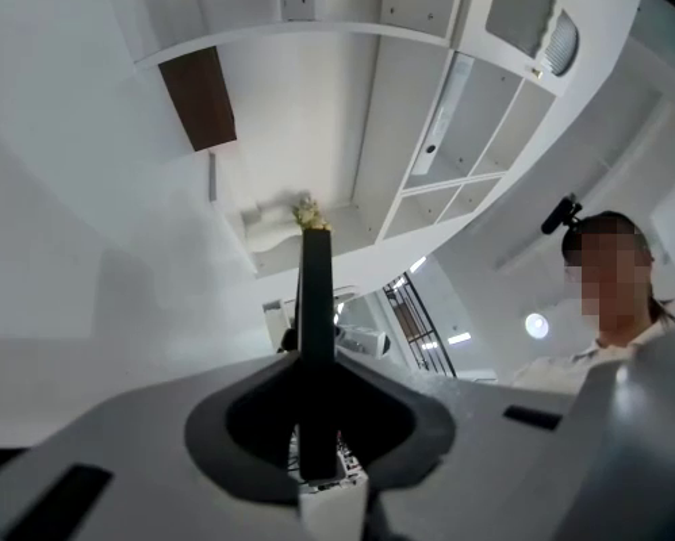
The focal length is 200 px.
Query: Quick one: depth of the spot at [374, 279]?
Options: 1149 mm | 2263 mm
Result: 2263 mm
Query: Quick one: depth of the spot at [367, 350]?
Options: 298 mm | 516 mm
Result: 298 mm
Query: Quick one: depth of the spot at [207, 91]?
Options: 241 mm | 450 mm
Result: 241 mm
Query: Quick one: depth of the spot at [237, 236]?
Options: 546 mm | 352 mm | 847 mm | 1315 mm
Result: 546 mm
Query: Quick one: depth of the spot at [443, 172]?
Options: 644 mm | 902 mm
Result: 644 mm
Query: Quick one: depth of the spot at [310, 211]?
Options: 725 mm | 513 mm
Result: 725 mm
